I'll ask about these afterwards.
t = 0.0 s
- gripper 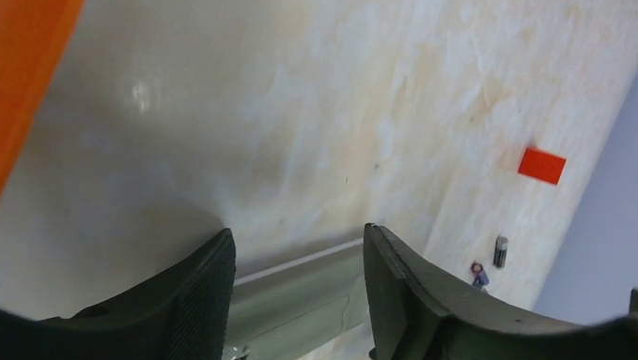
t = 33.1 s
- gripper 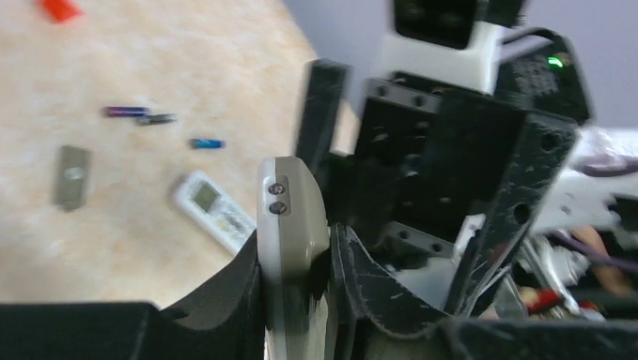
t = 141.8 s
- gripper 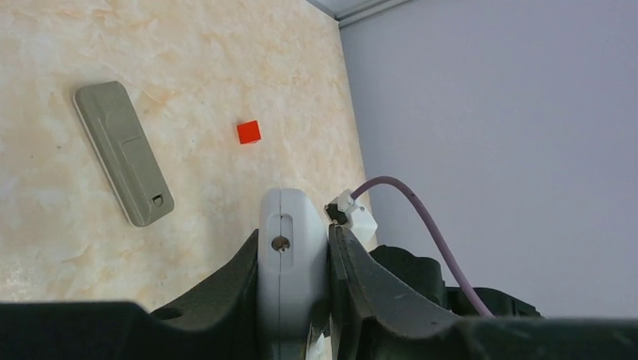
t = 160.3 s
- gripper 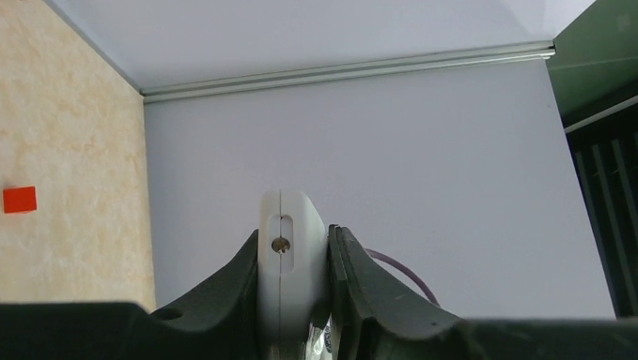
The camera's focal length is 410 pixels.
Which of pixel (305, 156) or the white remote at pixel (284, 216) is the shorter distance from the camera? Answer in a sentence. In this photo, of pixel (305, 156) and the white remote at pixel (284, 216), the one closer to the camera is the white remote at pixel (284, 216).
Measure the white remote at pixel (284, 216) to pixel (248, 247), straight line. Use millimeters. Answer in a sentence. distance from the white remote at pixel (284, 216) to pixel (248, 247) is roughly 16 mm
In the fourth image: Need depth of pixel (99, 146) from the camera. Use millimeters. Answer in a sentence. Pixel (99, 146) sits 633 mm from the camera.
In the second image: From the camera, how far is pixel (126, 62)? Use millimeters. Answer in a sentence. The distance between the lens and pixel (126, 62) is 433 mm.
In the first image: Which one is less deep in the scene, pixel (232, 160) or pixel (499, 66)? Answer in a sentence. Comparing pixel (232, 160) with pixel (499, 66), the nearer to the camera is pixel (232, 160).
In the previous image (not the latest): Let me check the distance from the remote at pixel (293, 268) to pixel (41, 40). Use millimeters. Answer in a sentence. The distance of the remote at pixel (293, 268) from pixel (41, 40) is about 341 mm.
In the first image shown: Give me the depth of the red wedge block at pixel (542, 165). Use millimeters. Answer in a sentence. Seen from the camera, the red wedge block at pixel (542, 165) lies at a depth of 372 mm.
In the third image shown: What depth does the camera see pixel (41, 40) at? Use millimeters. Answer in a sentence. Pixel (41, 40) is at a depth of 325 mm.
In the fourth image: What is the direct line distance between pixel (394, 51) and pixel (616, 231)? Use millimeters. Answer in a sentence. The real-world distance between pixel (394, 51) and pixel (616, 231) is approximately 1997 mm.
